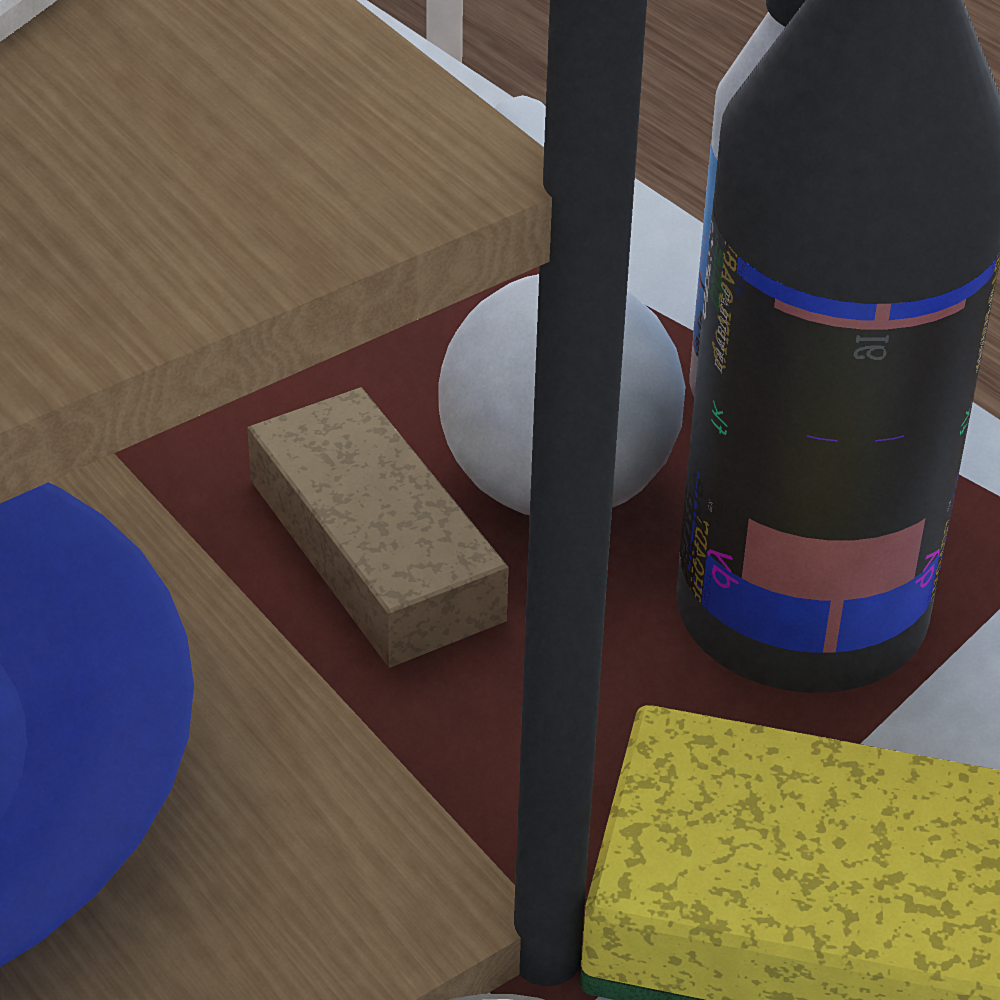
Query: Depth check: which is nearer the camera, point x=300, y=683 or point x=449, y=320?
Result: point x=300, y=683
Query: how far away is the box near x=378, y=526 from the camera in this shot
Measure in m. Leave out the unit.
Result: 0.663
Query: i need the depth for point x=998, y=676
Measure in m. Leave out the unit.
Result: 0.658
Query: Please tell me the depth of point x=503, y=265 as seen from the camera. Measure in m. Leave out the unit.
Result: 0.437
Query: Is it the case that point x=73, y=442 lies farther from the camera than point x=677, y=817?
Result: No.
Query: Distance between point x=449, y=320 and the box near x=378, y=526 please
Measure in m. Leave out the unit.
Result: 0.116
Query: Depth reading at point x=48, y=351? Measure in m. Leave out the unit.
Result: 0.402
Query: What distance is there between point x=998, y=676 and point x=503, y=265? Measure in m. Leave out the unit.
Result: 0.269
